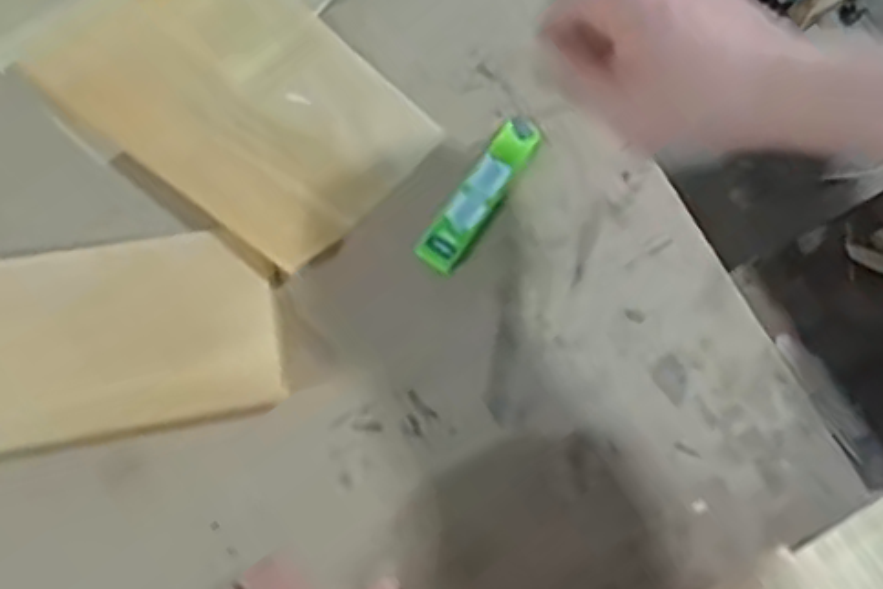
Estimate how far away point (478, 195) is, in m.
0.661
